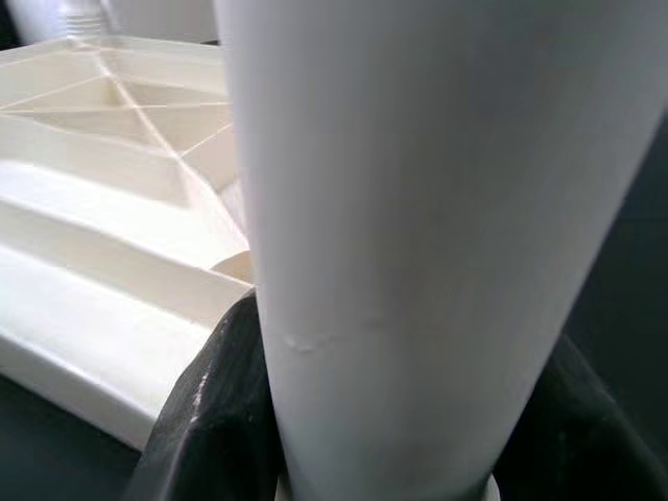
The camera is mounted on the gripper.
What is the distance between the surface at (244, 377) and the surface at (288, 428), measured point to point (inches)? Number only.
0.4
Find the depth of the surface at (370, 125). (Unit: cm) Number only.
4.5
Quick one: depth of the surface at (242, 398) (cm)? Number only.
5.7
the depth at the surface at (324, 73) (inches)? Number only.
1.7
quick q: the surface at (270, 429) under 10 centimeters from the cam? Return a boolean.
true
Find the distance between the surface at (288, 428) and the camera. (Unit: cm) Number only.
6.1
